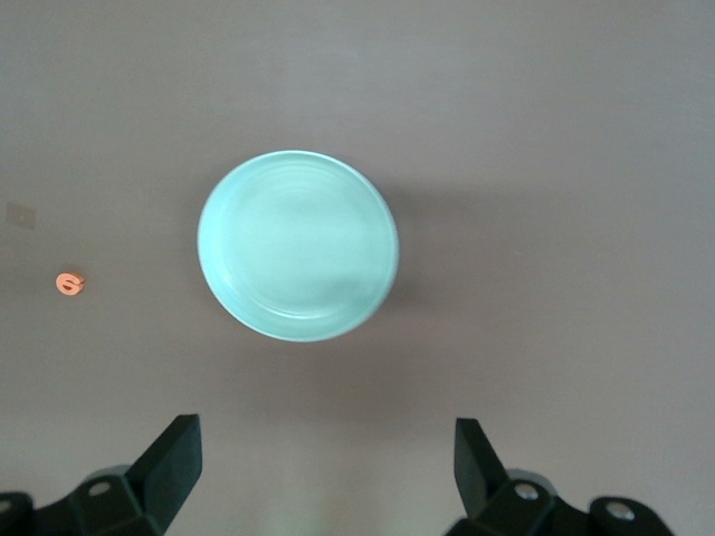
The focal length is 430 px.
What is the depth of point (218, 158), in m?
0.433
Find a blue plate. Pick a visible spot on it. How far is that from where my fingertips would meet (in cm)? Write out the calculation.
Where the fingertips would meet: pixel (331, 427), depth: about 16.4 cm
Blue plate: pixel (298, 248), depth: about 45.5 cm
Forward = object depth - fingertip depth = 45.5 - 16.4 = 29.1 cm
Right of the fingertips: about -5.4 cm
Down from the fingertips: about -8.2 cm
Straight-line distance = sqrt(forward^2 + right^2 + down^2) = sqrt(29.1^2 + (-5.4)^2 + (-8.2)^2) = 30.7 cm
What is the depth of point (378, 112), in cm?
41.8
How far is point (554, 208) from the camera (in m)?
0.443
